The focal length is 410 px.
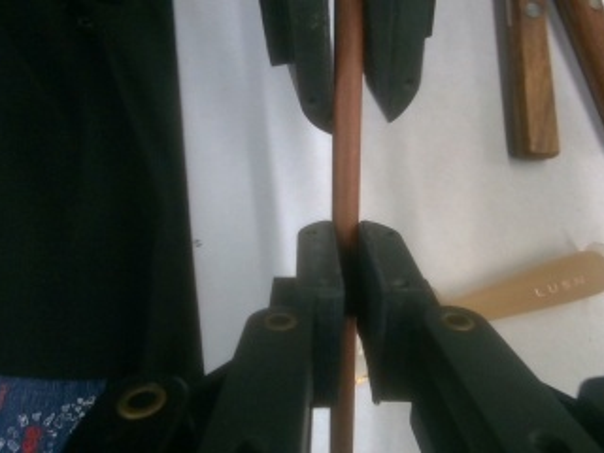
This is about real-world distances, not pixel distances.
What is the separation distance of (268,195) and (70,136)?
10.0 cm

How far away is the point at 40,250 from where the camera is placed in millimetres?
171

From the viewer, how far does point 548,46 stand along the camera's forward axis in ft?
0.548

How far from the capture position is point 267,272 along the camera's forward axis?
16.3 centimetres

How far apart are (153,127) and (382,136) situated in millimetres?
118

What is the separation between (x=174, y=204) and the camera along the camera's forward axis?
0.623 ft

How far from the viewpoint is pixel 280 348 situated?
6.0 centimetres

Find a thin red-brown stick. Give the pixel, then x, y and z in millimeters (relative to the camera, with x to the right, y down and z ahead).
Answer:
(346, 170), at (10, -12, 89)

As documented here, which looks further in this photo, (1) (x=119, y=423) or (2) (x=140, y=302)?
(2) (x=140, y=302)

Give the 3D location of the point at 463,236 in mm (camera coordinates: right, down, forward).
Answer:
(67, 4, 170)

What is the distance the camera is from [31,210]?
0.559ft

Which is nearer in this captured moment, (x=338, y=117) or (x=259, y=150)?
(x=338, y=117)

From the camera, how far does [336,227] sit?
0.300 feet

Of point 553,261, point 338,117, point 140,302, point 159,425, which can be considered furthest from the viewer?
point 140,302

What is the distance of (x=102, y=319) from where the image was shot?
0.589ft

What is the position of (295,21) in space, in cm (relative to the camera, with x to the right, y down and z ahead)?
(-0.1, -4.5, 8.9)

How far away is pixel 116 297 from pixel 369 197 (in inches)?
4.67

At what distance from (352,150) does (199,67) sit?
4.17 inches
